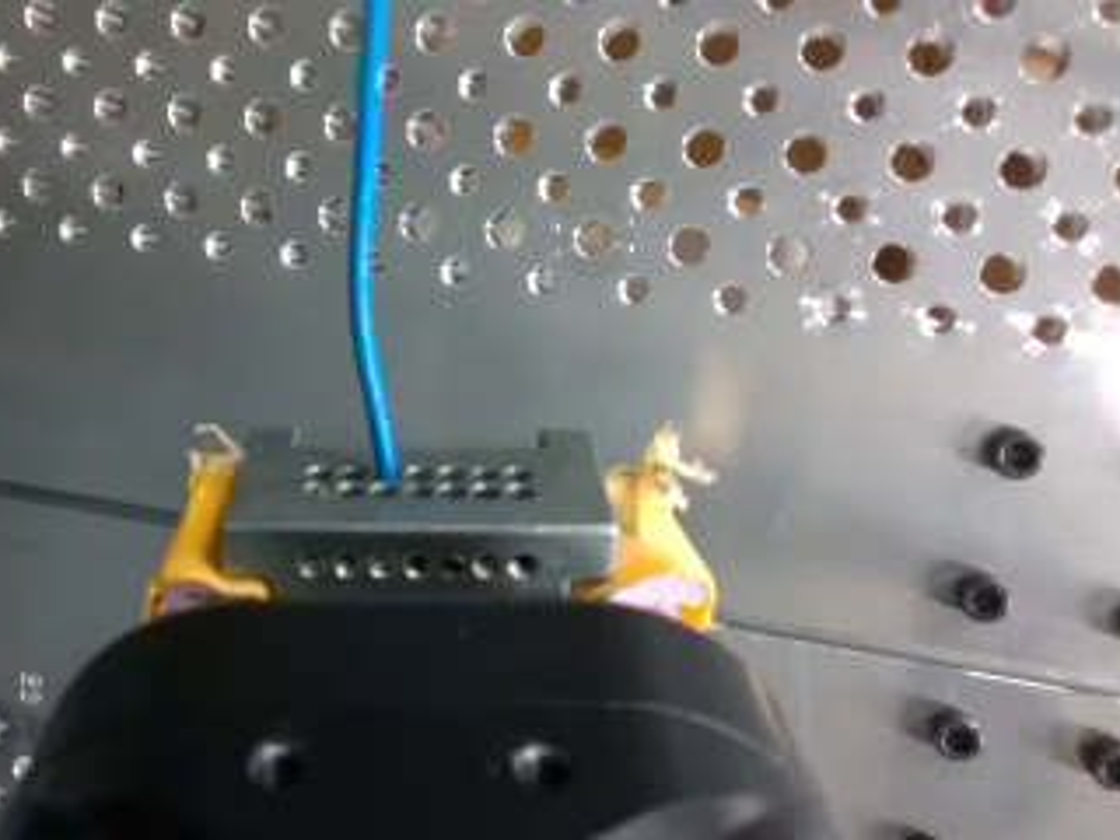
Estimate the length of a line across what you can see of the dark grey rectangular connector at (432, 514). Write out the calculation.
True span ~ 4.1 cm
Edge pixels: (229, 514), (607, 514)
Span in pixels = 607 - 229 = 378 px
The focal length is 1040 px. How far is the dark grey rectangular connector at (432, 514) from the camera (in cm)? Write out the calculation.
Depth = focal length * true span / span in pixels = 1040 * 4.1 / 378 = 11.3 cm
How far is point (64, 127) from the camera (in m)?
0.27
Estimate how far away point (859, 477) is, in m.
0.22
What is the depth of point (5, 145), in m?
0.27
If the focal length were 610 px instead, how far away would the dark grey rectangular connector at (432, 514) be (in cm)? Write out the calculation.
Depth = focal length * true span / span in pixels = 610 * 4.1 / 378 = 6.6 cm
